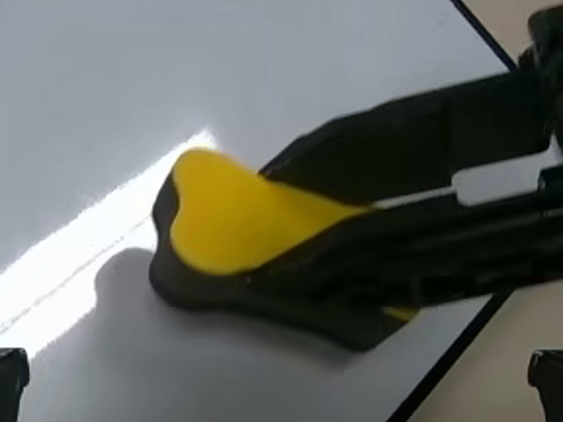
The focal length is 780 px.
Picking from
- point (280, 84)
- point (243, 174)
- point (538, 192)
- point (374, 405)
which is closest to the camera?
point (538, 192)

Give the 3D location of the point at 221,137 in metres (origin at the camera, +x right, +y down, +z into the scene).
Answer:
(-0.019, -0.022, 0.243)

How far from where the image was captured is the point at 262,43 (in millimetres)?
268

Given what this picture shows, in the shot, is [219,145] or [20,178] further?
[219,145]

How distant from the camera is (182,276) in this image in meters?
0.180

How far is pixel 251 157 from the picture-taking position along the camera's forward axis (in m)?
0.245

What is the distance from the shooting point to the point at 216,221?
0.608ft

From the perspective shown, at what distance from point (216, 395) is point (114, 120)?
3.39 inches

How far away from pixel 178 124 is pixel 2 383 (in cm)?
15.4

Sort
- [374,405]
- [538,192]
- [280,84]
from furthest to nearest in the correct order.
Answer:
[280,84], [374,405], [538,192]

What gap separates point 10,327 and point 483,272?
115 millimetres

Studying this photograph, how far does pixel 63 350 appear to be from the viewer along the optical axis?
0.192 metres

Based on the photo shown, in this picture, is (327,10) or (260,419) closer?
(260,419)

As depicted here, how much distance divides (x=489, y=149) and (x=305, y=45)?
97 millimetres

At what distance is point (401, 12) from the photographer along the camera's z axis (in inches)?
12.15

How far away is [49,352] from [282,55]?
0.132 m

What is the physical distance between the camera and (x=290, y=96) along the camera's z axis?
10.36 inches

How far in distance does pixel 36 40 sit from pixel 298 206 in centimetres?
9.5

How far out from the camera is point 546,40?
0.181 meters

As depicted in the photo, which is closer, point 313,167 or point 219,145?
point 313,167

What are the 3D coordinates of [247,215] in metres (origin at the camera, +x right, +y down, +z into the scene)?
(-0.009, 0.002, 0.190)

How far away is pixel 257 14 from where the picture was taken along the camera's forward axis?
10.74 inches

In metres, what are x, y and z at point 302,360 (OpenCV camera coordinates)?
(0.006, 0.044, 0.222)
